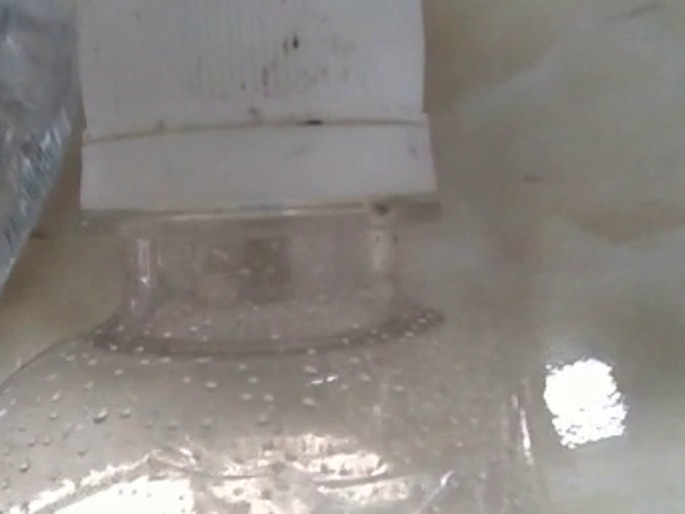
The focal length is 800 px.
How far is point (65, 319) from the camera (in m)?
0.12
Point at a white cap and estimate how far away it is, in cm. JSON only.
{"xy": [250, 45], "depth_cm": 7.5}
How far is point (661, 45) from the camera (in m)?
0.10
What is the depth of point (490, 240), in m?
0.11
